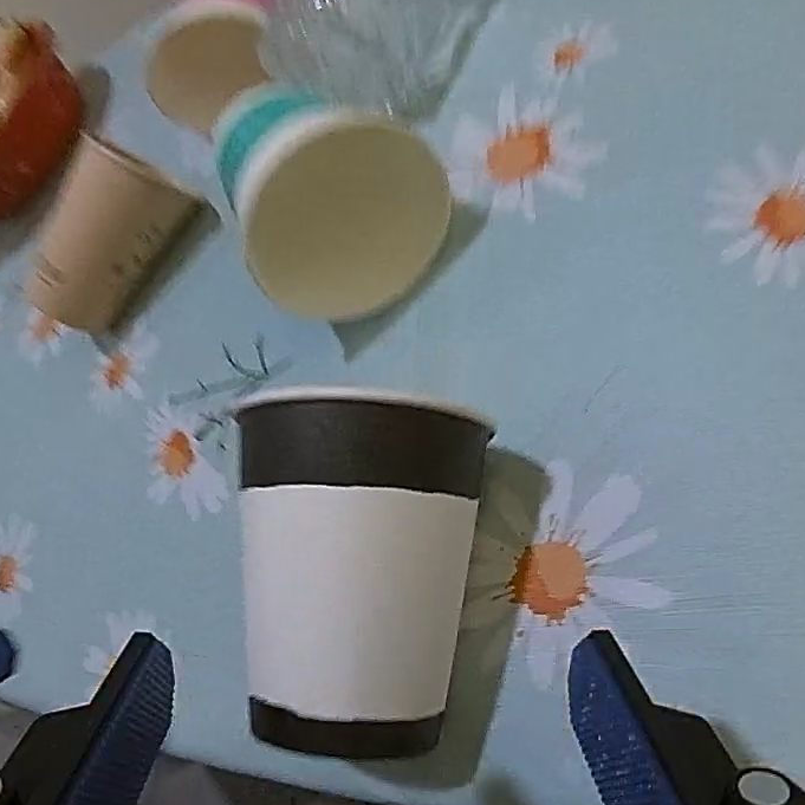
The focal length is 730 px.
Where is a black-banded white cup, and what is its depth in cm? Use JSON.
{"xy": [357, 484], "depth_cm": 17.3}
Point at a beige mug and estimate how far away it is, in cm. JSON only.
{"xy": [121, 212], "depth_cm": 31.5}
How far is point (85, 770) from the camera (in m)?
0.08
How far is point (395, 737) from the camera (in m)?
0.17
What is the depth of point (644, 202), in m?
0.22
